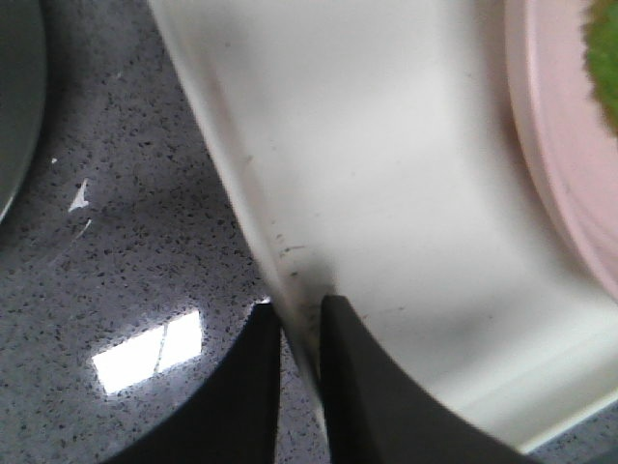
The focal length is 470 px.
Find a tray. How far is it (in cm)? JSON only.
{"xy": [387, 146], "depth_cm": 12.4}
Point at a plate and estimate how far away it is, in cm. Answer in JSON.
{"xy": [561, 146], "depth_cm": 12.3}
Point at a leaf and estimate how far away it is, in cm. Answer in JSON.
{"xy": [604, 38], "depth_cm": 11.8}
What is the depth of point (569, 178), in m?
0.12
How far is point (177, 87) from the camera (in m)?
0.19
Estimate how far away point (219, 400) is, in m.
0.07
